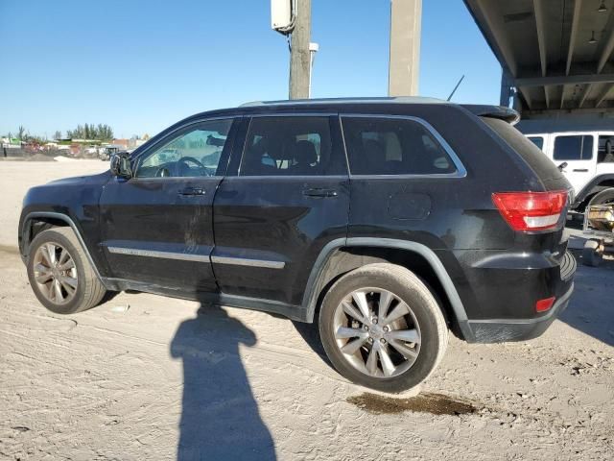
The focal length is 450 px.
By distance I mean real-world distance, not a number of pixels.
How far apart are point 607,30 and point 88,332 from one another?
68.2 ft

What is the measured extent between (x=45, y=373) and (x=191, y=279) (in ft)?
3.72

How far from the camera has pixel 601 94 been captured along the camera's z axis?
94.3ft

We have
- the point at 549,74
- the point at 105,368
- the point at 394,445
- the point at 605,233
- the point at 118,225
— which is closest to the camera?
the point at 394,445

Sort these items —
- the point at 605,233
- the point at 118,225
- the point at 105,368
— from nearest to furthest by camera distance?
the point at 105,368 → the point at 118,225 → the point at 605,233

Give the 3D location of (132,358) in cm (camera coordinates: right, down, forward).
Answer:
(-126, 93, 324)

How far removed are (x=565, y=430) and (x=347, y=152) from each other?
2.06m

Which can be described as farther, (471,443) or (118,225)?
(118,225)

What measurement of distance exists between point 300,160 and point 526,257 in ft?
5.09

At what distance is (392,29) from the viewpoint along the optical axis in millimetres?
8242

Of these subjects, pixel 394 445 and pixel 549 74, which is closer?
pixel 394 445

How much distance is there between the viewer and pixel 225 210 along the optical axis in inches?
125

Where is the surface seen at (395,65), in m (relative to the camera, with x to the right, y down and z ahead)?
(1.61, -2.99, 8.11)

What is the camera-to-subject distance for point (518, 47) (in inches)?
793

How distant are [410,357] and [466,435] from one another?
1.72ft

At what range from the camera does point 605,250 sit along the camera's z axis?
19.9ft

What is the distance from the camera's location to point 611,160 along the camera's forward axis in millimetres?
9547

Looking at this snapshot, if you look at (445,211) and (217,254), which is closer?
(445,211)

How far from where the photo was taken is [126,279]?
12.4ft

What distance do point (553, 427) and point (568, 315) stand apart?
6.67 ft

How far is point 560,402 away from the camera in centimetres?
275

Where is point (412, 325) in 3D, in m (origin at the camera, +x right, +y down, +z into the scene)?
(0.65, 0.59, 2.78)

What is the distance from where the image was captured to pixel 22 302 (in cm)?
441
